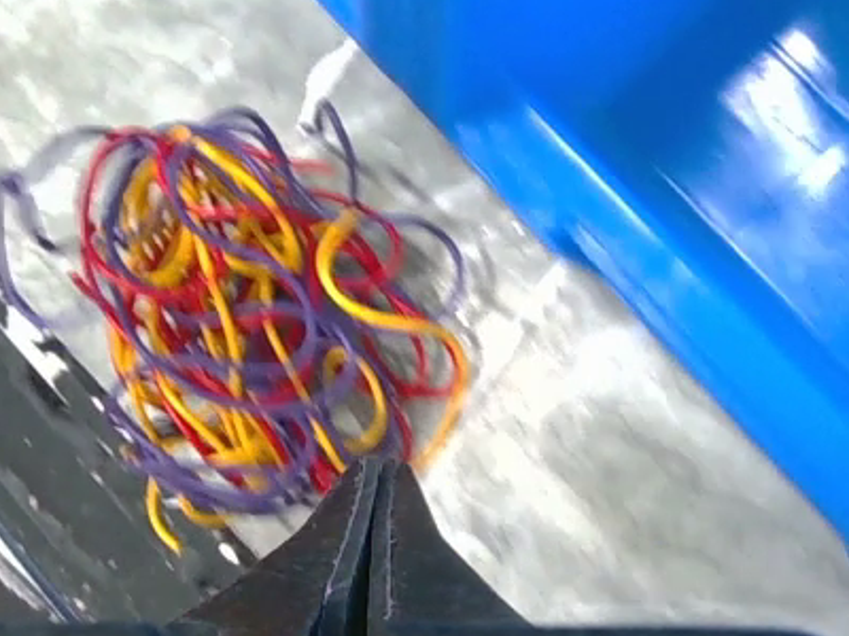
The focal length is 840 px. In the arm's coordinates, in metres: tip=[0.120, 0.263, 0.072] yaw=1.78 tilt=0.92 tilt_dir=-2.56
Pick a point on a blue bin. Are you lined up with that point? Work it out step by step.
Blue bin: at (769, 94)
Spot straight below the gripper: (500, 442)
Offset right in the image ≈ 0.059 m
Offset up in the image ≈ 0.076 m
Image right, in the arm's axes = (cos(yaw), sin(yaw)) = (cos(1.78), sin(1.78)) = (-0.208, 0.978)
Image up, in the arm's axes = (-sin(yaw), cos(yaw)) = (-0.978, -0.208)
Move = offset right × image right + offset up × image up = 0.059 × (-0.208, 0.978) + 0.076 × (-0.978, -0.208) = (-0.087, 0.042) m
New position = tip + move = (0.120, 0.263) + (-0.087, 0.042) = (0.033, 0.305) m
Distance to move = √((-0.087)² + 0.042²) = 0.097 m
Lined up (within 0.02 m)? 0.097 ≥ 0.02, so no
